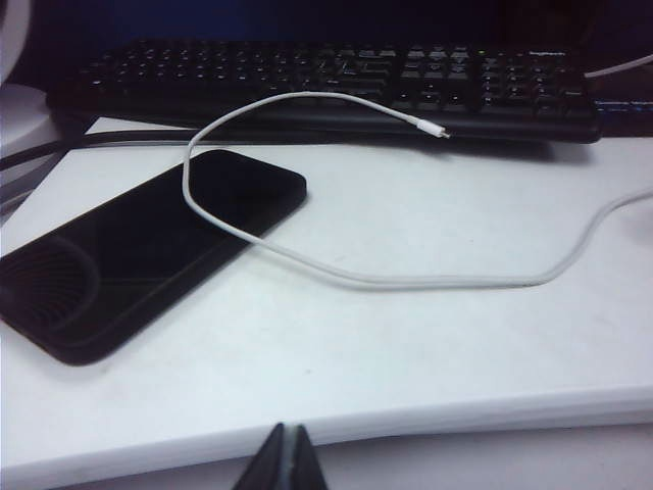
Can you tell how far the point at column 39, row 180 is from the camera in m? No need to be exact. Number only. 0.34
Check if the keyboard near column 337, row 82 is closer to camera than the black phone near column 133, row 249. no
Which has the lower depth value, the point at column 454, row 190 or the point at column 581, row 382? point at column 581, row 382
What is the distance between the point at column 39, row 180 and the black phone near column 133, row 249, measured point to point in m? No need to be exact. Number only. 0.17
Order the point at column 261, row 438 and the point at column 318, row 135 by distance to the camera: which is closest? point at column 261, row 438
